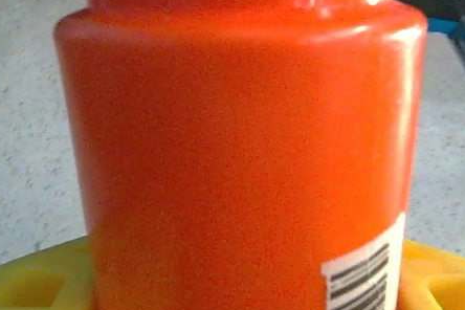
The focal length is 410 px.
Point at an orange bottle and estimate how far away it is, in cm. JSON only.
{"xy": [241, 56], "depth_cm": 4.4}
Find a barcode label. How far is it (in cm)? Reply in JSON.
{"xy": [362, 278], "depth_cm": 5.5}
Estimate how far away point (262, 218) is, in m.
0.049
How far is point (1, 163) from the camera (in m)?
0.337
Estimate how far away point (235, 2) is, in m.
0.046
